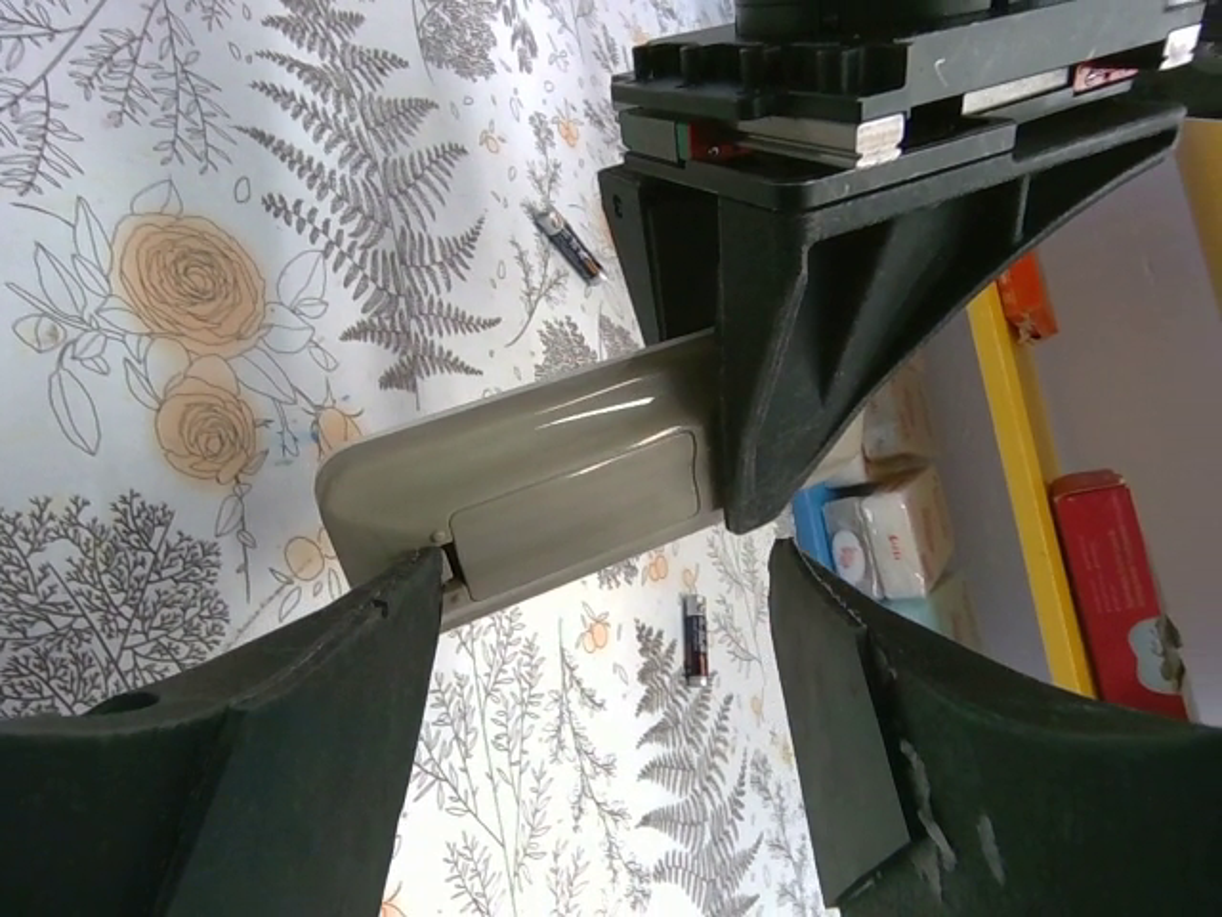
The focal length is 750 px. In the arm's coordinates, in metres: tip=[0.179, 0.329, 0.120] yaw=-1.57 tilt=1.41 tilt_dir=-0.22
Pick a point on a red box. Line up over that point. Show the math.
Red box: pixel (1127, 629)
Where the gripper would land: (547, 575)
Error right in the image ~ 0.435 m
Error up in the image ~ 0.054 m, ignoring height (the point only appears below the landing spot because of the viewpoint)
Image right, in the arm's axes = (cos(yaw), sin(yaw)) = (cos(-1.57), sin(-1.57)) = (0.001, -1.000)
Image up, in the arm's axes = (-sin(yaw), cos(yaw)) = (1.000, 0.001)
Move = error right * image right + error up * image up = 0.435 * (0.001, -1.000) + 0.054 * (1.000, 0.001) = (0.054, -0.435) m
New position = tip + move = (0.179, 0.329) + (0.054, -0.435) = (0.233, -0.106) m
Length of the move = sqrt(0.054**2 + (-0.435)**2) = 0.438 m
Lined up before the move (within 0.02 m)? 0.438 >= 0.02, so no
